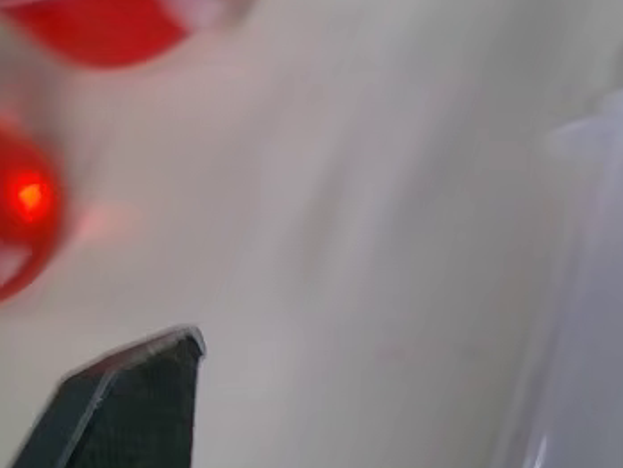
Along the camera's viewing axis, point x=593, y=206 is 173mm out.
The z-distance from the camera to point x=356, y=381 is 185mm.
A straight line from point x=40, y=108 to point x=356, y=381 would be 135mm long.
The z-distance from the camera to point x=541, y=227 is 177mm.
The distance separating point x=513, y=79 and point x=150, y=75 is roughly 110mm.
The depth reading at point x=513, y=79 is 193mm.
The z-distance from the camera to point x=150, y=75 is 227mm.
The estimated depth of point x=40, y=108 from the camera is 235mm.
